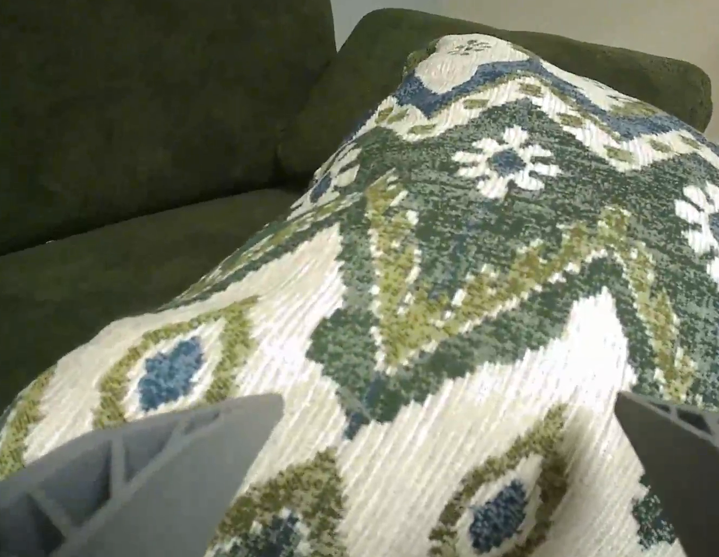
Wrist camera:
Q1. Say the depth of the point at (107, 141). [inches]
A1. 21 inches

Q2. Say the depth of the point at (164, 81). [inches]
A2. 23 inches

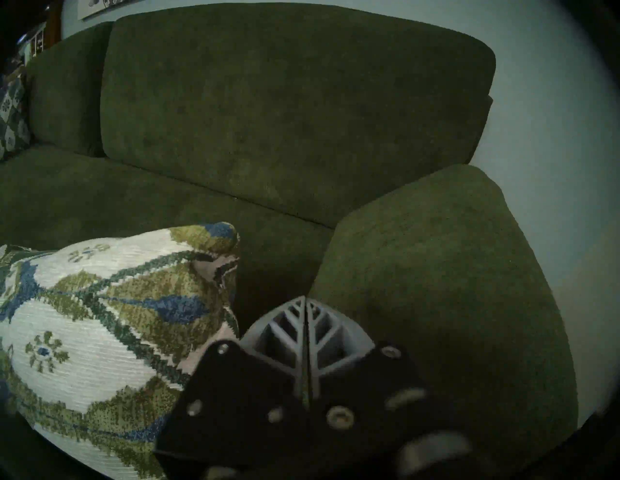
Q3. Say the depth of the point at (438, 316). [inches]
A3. 7 inches

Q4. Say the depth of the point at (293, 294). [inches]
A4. 16 inches

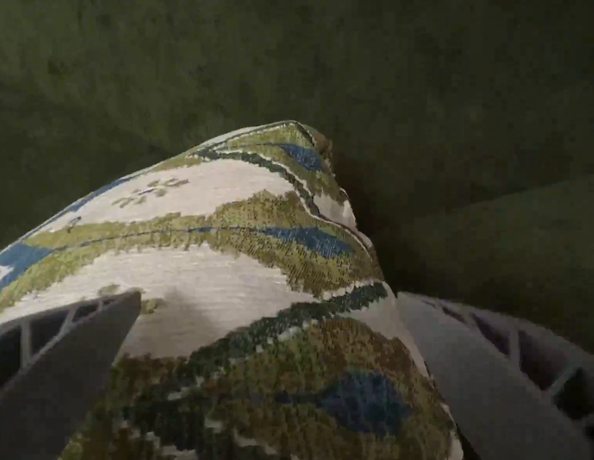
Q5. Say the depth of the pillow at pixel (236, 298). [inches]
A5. 5 inches

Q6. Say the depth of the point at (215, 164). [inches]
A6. 8 inches

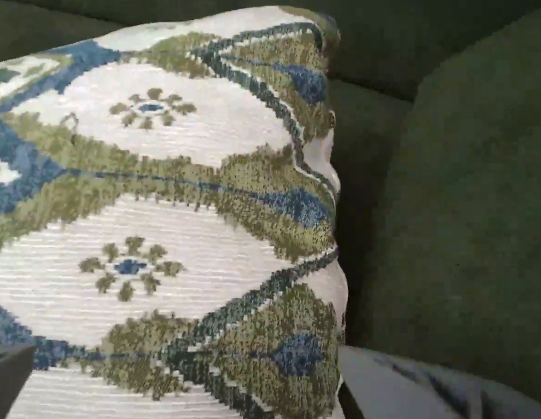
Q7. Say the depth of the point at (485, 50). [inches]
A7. 19 inches

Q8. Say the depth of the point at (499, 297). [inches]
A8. 10 inches

